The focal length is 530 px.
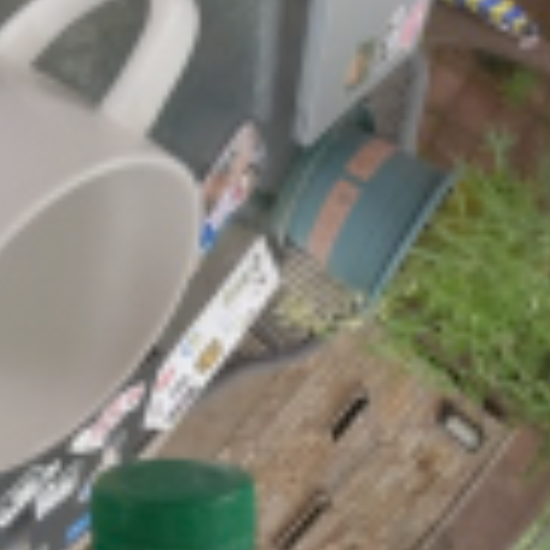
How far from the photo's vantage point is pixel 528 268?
387mm

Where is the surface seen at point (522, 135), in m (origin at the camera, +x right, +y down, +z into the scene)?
(1.704, -0.996, 3.209)

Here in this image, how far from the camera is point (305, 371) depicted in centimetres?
323.2

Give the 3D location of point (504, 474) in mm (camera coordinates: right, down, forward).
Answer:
(1526, 1175, 2987)

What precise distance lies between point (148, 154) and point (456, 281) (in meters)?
0.34

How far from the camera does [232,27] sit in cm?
25.3

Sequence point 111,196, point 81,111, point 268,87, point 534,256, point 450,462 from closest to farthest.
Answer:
point 81,111 → point 111,196 → point 268,87 → point 534,256 → point 450,462

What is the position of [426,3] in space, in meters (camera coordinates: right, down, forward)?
(0.145, -0.248, 0.414)

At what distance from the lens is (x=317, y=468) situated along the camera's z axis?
309.7cm

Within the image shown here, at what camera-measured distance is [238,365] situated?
0.88 meters

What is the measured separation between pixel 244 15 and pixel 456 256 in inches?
9.45

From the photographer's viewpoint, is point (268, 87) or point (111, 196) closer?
point (111, 196)

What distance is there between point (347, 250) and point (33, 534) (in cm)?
32.7

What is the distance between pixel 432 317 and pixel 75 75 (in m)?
0.33

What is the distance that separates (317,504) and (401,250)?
3.02 metres

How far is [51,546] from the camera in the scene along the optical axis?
1.228ft

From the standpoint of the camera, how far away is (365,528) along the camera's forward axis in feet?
9.70

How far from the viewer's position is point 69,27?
16.8 cm

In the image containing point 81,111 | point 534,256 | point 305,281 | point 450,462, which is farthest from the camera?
point 450,462

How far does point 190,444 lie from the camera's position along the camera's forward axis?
10.730ft

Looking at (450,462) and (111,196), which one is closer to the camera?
(111,196)

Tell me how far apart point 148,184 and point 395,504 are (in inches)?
127.49
